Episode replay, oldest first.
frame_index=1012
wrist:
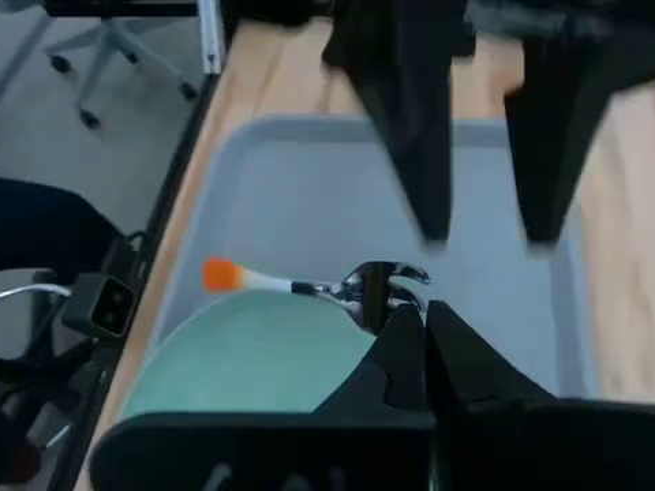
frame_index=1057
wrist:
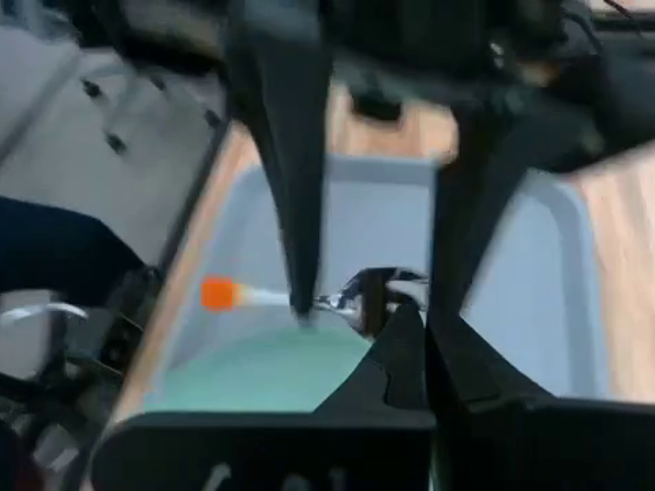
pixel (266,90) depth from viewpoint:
4.8 inches
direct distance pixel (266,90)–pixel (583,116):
4.2 inches
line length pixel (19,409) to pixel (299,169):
55.2 inches
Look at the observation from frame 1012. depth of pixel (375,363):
2.8 inches
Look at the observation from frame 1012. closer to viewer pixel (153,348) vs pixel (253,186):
pixel (153,348)
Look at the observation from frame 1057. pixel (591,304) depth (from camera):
13.7 inches
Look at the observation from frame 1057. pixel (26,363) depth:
54.0 inches
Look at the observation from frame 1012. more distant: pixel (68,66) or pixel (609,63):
pixel (68,66)
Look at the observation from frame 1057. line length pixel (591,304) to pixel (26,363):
60.7 inches
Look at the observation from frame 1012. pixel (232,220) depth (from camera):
18.4 inches
